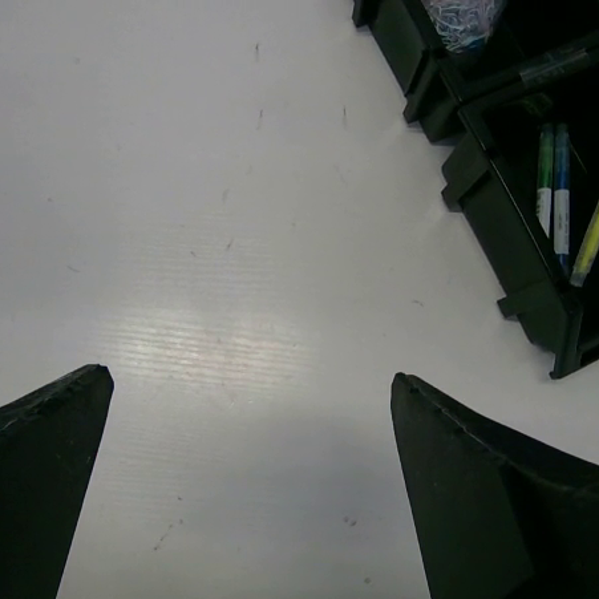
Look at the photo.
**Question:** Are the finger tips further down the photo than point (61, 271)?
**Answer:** yes

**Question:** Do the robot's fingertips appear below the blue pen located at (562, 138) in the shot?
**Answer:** yes

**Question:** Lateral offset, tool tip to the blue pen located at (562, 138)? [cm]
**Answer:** right by 22.1

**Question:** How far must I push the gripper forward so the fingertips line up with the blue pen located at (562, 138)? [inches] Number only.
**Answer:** 10.6

